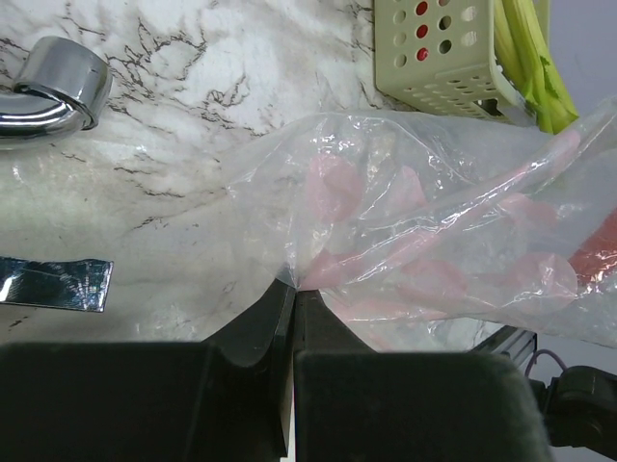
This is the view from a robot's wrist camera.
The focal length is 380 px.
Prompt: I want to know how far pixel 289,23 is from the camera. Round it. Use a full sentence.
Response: The estimated depth of pixel 289,23 from the camera is 21 centimetres.

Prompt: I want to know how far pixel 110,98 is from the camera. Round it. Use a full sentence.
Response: The estimated depth of pixel 110,98 from the camera is 14 centimetres.

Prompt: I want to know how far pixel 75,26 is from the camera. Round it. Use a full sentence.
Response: The estimated depth of pixel 75,26 from the camera is 13 centimetres.

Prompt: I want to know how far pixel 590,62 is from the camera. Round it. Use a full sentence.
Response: The estimated depth of pixel 590,62 from the camera is 67 centimetres.

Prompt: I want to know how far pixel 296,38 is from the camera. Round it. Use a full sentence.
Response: The estimated depth of pixel 296,38 from the camera is 21 centimetres.

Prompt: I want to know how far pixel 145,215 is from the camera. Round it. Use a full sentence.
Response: The estimated depth of pixel 145,215 from the camera is 15 centimetres.

